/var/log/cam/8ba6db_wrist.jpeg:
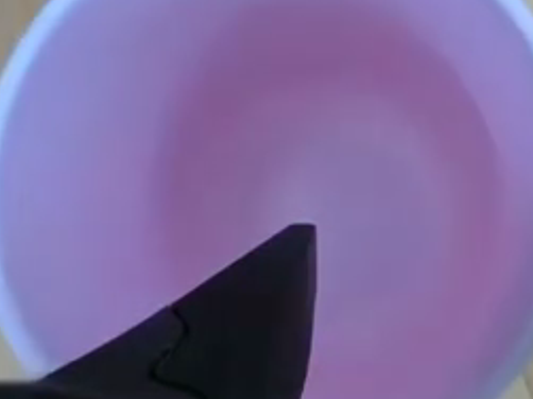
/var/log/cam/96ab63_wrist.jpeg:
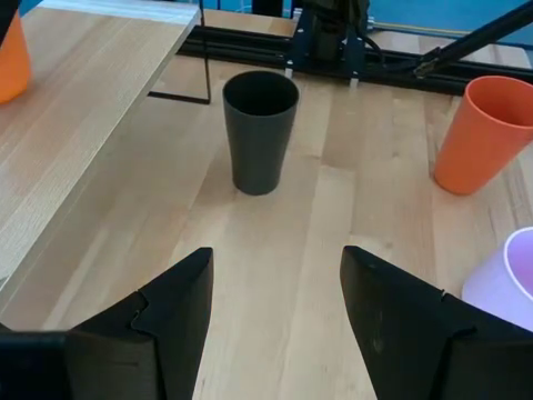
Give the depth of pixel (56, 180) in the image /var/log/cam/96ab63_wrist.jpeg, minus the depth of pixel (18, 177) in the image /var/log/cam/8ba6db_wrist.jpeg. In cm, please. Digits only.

15.6

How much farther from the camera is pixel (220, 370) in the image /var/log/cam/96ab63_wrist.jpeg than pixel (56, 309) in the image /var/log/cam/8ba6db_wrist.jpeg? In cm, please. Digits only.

22.1

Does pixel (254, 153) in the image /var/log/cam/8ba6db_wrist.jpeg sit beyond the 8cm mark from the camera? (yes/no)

Yes.

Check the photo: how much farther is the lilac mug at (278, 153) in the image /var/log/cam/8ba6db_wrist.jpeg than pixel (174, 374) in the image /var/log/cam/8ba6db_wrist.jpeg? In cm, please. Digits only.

8.9

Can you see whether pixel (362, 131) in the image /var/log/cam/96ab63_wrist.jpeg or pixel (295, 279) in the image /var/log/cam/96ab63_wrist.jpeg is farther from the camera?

pixel (362, 131) in the image /var/log/cam/96ab63_wrist.jpeg

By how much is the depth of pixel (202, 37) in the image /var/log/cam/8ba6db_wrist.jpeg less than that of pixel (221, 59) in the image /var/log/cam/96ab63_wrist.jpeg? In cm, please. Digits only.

51.9

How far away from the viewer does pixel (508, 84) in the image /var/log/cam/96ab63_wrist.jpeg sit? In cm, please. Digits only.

41.9

